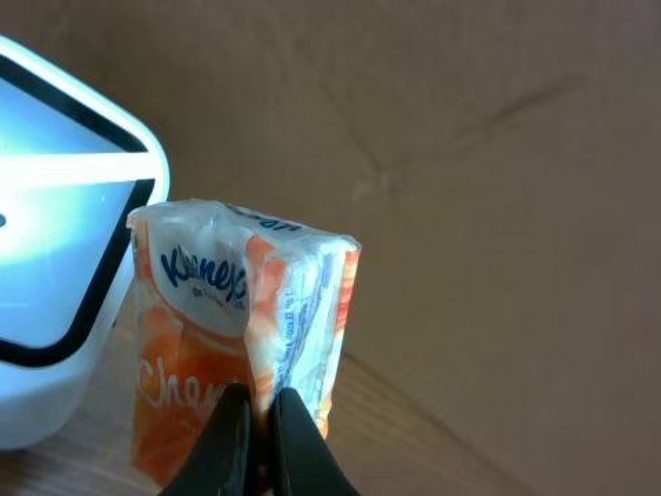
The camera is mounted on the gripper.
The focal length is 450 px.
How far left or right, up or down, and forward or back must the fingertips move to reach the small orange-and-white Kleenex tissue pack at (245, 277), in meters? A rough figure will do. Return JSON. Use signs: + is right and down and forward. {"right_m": 0.00, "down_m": -0.03, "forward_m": 0.01}
